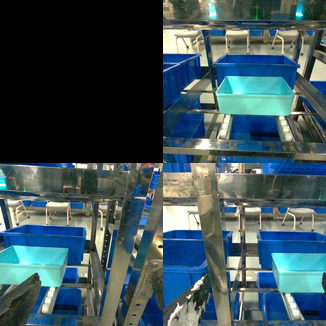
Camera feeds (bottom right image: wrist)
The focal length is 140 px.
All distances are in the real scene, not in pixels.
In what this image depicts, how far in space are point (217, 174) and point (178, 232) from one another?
1.027 m

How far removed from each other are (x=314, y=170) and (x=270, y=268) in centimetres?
60.3

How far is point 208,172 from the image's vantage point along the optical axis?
212 mm

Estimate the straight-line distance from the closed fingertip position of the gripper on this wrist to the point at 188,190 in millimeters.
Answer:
202

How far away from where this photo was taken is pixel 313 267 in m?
0.755

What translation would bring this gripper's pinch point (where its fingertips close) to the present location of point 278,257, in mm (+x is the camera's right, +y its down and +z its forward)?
(172, 47, 658)

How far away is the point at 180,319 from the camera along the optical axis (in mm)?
68

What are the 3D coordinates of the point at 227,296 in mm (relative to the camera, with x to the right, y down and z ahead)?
(-39, 121, 321)

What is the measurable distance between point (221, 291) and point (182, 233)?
950 millimetres

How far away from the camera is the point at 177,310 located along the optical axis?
0.222ft

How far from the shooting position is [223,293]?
0.317 metres

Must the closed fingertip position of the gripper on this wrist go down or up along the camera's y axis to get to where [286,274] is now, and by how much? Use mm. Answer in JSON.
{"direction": "down", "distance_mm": 94}

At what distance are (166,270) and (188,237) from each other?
0.781 metres

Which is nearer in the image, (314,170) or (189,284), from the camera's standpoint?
(314,170)

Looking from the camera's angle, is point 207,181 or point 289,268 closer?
point 207,181

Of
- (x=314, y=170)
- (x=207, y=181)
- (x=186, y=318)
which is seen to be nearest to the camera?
(x=186, y=318)

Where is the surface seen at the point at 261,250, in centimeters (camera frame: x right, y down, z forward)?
(9.9, 3.2, 77.3)

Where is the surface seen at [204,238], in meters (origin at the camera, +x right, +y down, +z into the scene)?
(-0.072, -0.011, 0.256)

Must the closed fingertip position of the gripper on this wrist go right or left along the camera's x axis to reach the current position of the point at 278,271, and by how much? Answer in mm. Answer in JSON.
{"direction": "right", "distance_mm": 120}

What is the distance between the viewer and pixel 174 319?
65mm

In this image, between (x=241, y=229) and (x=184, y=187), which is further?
(x=241, y=229)

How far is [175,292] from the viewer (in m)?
0.425

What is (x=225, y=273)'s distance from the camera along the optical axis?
0.953ft

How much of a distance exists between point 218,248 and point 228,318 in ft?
0.696

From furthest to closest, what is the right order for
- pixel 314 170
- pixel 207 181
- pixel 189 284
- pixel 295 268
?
pixel 295 268 → pixel 189 284 → pixel 314 170 → pixel 207 181

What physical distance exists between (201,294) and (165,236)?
1.061 meters

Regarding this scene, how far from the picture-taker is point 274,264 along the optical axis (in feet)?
2.078
